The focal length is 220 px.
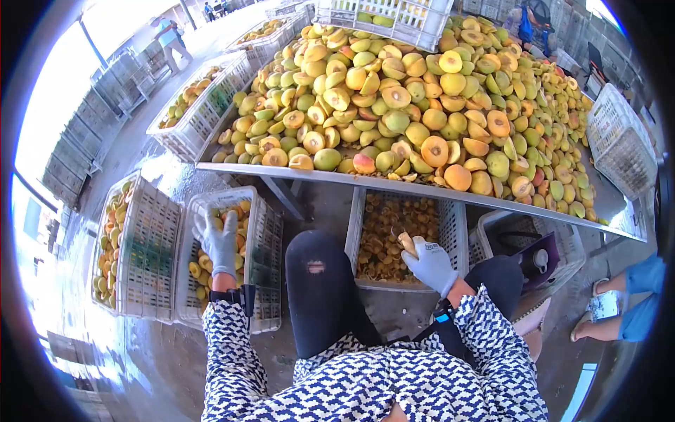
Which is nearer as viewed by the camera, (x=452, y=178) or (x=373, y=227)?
(x=452, y=178)

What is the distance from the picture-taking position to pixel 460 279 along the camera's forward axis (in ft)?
1.056

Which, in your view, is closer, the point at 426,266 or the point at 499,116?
the point at 426,266

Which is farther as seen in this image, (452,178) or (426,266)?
(452,178)

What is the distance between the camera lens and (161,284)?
1.713ft

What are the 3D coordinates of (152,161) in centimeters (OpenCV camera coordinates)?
(-164.8, -40.5, 129.9)

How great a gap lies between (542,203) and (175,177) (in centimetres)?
189.0

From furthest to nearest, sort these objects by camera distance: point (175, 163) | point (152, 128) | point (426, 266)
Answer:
point (175, 163)
point (152, 128)
point (426, 266)

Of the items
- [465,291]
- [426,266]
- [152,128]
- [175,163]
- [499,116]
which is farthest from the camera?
[175,163]

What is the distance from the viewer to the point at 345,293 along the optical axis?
0.421 m

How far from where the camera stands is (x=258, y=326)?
0.595 metres

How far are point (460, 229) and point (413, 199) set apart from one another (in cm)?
32.1

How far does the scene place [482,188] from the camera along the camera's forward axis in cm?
41.7

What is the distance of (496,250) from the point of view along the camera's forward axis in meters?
0.658

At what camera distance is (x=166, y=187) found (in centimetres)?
114.1

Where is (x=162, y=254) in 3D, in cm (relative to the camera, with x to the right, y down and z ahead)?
(-65.6, 16.9, 56.8)

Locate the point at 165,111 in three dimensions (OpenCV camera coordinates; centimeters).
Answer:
(-82.1, -44.8, 66.9)

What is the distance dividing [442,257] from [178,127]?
2.836 ft

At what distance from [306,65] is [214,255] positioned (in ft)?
1.783

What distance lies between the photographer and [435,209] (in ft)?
2.706

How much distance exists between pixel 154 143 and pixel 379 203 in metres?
2.106

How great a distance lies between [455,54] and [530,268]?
0.762 metres

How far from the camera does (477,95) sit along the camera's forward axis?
0.394 m
